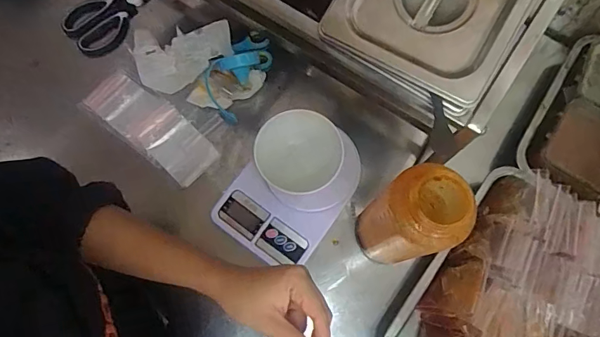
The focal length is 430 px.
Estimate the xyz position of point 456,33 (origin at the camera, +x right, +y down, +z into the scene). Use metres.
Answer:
(0.143, -0.124, 0.398)

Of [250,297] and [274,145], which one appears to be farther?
[274,145]

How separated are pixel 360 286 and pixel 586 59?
453mm

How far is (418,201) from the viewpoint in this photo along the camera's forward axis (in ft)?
1.264

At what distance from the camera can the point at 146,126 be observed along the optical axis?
61.5 cm

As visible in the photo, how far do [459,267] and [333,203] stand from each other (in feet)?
0.562

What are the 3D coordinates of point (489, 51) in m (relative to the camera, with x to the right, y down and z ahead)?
(0.169, -0.104, 0.387)

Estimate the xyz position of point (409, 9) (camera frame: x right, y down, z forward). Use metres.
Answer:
(0.103, -0.150, 0.409)

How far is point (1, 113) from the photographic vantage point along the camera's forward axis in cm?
64.6

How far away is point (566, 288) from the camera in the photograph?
51.9 centimetres

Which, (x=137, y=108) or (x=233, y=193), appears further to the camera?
(x=137, y=108)

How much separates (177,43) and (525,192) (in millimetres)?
515

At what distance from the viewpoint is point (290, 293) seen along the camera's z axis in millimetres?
373

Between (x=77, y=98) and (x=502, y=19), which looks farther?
(x=77, y=98)

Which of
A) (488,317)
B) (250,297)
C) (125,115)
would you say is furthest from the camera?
(125,115)

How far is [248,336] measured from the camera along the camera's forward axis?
53.8 centimetres

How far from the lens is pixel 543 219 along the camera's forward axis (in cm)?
52.9

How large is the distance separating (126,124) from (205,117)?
112 mm

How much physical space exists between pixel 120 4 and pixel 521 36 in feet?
1.903

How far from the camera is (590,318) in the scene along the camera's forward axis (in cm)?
51.0

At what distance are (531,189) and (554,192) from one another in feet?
0.086

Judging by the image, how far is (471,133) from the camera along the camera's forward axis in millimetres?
402

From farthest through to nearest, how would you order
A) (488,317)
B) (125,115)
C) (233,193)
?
1. (125,115)
2. (233,193)
3. (488,317)
